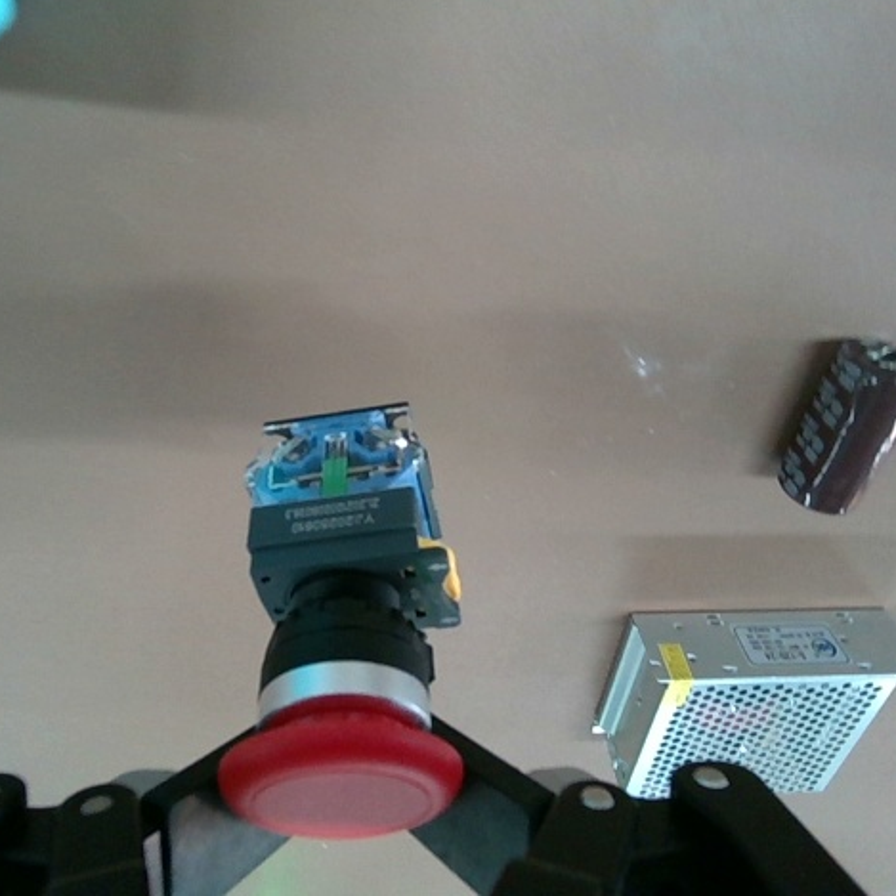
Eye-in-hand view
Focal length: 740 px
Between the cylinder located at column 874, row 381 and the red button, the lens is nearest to the red button.
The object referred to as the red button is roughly four centimetres long.
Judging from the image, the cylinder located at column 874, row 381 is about six centimetres long.
